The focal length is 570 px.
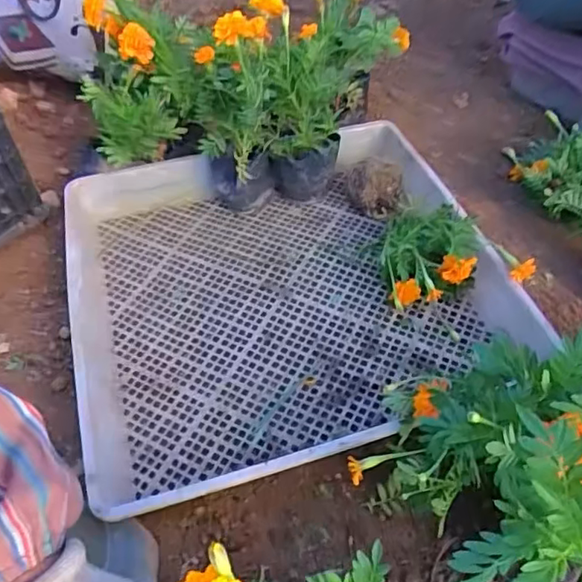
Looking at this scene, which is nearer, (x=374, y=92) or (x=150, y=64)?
(x=150, y=64)

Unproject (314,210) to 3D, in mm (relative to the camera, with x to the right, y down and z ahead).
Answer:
(29, -98, 698)

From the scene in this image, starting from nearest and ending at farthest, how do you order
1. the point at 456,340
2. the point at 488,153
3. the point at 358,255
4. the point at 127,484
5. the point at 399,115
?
the point at 127,484 < the point at 456,340 < the point at 358,255 < the point at 488,153 < the point at 399,115

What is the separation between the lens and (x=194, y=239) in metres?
0.690

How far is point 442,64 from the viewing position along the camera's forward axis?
0.863m

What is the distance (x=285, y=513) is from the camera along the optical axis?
1.618ft

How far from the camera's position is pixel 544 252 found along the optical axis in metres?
0.666

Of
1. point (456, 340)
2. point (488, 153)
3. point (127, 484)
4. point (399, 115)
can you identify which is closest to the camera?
point (127, 484)

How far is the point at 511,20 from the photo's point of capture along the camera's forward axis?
75.0 cm

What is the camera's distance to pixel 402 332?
1.911 ft

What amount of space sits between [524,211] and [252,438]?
430 millimetres

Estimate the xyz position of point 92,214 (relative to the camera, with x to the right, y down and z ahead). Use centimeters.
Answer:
(-24.0, -9.3, 69.7)

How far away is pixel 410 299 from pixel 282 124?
10.05 inches

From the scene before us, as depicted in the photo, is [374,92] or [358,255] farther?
[374,92]

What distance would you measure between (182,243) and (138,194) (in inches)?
3.32

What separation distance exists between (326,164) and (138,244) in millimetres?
244

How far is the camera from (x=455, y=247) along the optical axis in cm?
56.5

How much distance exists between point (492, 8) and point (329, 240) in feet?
2.113

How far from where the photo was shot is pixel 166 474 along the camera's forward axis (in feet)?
1.648

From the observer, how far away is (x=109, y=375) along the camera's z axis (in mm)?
561

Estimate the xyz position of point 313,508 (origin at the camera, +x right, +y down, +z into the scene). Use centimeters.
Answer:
(1.9, 18.9, 49.5)

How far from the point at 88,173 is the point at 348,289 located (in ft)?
1.122

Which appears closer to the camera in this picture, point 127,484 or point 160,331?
point 127,484
